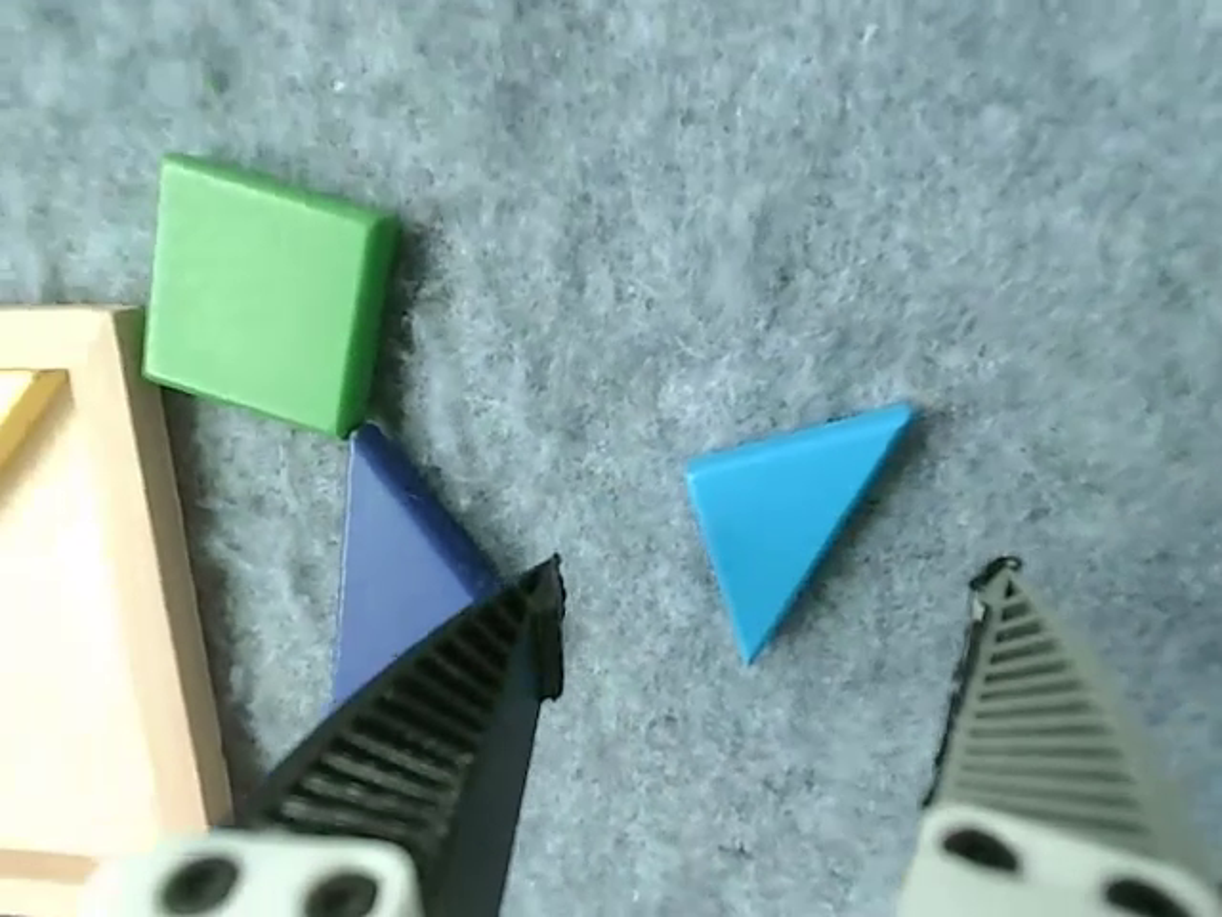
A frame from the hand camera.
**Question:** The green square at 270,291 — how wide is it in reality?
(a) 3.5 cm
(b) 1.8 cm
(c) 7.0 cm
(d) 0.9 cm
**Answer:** (a) 3.5 cm

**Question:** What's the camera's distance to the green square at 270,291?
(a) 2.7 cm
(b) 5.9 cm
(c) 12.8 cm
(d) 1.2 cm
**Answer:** (c) 12.8 cm

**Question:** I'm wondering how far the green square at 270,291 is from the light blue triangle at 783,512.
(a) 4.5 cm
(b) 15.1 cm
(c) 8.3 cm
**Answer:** (c) 8.3 cm

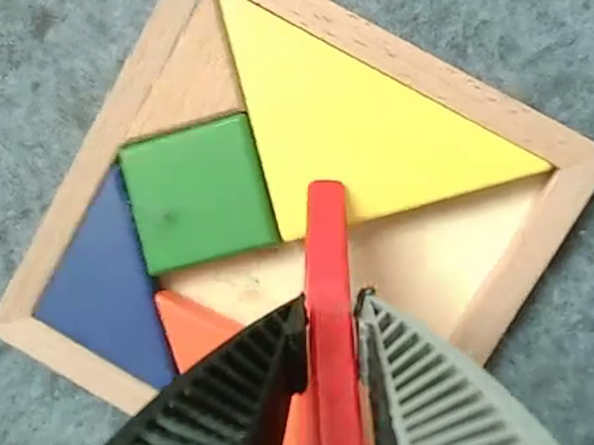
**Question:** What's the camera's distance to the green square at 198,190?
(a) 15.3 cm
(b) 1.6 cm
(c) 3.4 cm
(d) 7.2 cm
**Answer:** (a) 15.3 cm

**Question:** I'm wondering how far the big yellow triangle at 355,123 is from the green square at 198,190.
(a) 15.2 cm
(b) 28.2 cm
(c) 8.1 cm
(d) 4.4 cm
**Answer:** (d) 4.4 cm

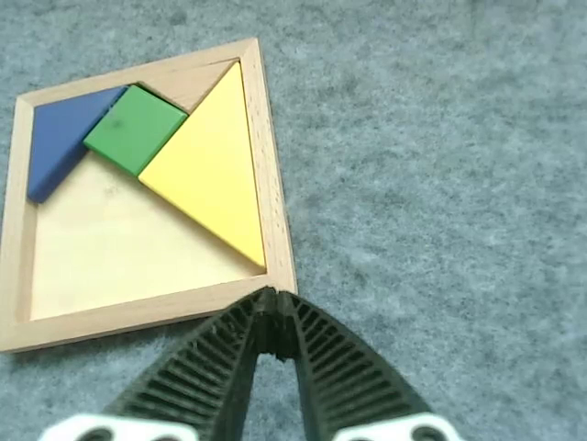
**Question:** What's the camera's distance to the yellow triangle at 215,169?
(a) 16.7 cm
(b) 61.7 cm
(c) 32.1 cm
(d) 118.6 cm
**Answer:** (a) 16.7 cm

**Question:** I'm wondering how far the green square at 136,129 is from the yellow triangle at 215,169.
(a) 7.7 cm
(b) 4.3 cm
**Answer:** (b) 4.3 cm

